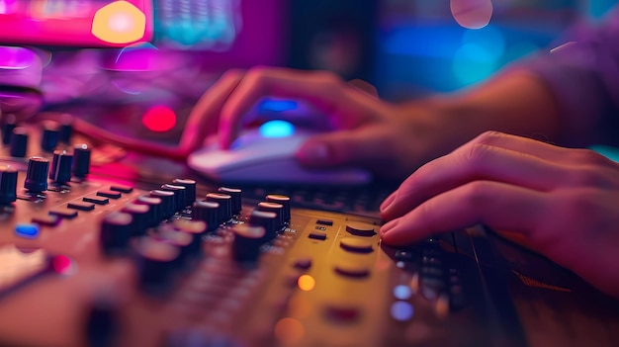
Can u tell how long the white computer mouse at (268, 160) is
I need it in m. Number only. -> 0.105
